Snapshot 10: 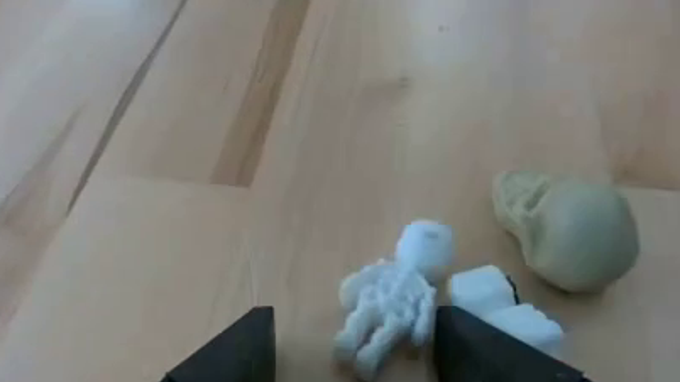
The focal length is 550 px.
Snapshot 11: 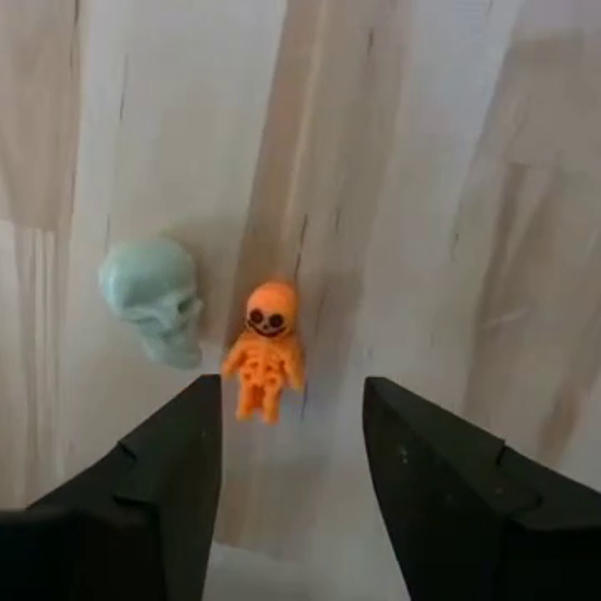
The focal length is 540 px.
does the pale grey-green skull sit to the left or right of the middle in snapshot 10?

Right.

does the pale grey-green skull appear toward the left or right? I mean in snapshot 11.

Left.

